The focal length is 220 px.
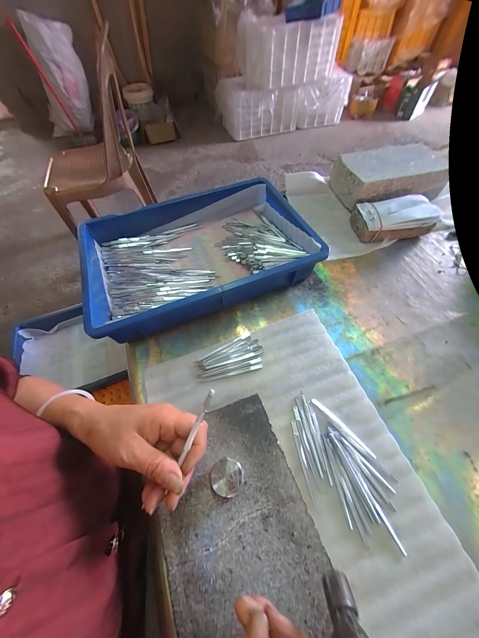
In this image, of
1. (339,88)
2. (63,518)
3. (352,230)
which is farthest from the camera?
(339,88)

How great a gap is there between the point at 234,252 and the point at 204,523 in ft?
1.45

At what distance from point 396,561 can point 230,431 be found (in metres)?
0.23

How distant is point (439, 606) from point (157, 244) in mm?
682

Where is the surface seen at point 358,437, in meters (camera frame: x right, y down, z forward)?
(0.167, 0.165, 0.315)

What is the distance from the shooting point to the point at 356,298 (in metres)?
0.44

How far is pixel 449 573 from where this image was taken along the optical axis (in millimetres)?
247

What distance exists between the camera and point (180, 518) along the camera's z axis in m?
0.24

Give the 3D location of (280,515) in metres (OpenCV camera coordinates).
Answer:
(0.043, 0.206, 0.235)

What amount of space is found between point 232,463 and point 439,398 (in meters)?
0.33

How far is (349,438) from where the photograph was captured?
12.33 inches

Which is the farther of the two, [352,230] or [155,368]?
[352,230]

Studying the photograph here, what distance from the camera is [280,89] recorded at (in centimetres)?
172.2

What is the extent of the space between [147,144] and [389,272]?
243.3 centimetres

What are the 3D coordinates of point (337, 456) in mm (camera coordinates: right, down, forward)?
(131, 184, 300)

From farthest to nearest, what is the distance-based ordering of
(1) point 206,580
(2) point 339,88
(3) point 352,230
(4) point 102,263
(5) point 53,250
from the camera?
(2) point 339,88, (5) point 53,250, (3) point 352,230, (4) point 102,263, (1) point 206,580

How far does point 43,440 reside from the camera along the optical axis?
8.32 inches

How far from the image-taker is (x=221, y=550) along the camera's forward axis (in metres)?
0.22

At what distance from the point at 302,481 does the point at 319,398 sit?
112 millimetres

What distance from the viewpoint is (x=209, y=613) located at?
203mm

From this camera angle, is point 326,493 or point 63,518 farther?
point 326,493

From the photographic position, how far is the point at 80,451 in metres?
0.23

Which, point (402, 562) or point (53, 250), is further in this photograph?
point (53, 250)
